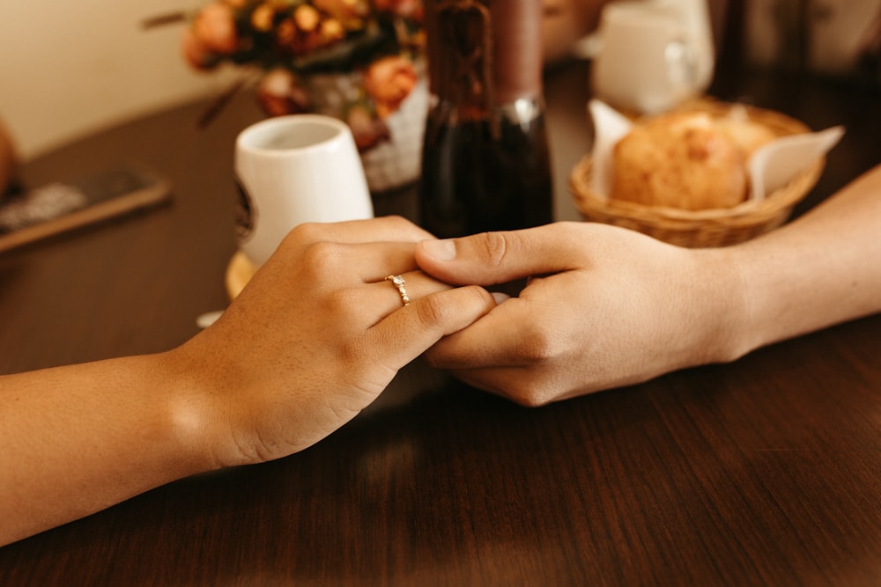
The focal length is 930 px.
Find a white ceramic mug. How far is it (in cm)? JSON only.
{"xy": [295, 179], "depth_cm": 59.6}
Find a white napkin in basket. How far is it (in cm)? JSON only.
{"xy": [758, 165], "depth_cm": 67.6}
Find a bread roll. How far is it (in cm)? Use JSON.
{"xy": [684, 161], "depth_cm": 66.8}
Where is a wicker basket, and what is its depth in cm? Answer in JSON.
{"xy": [707, 218], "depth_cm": 61.9}
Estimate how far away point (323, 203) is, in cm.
60.8
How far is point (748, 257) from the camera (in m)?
0.570
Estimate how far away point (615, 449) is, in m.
0.512
